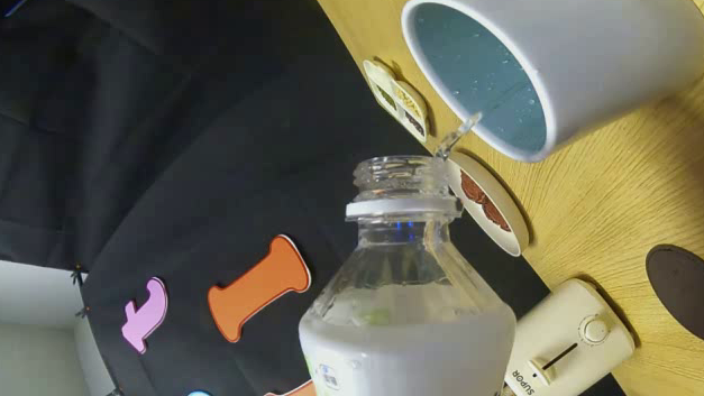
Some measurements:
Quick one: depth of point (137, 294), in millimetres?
Approximately 1020 millimetres
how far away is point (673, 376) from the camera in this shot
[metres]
Approximately 0.219 metres
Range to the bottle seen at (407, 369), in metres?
Approximately 0.069 metres
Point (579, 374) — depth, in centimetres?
Approximately 26.9 centimetres
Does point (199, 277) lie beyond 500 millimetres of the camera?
Yes
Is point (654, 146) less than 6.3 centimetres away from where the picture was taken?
No
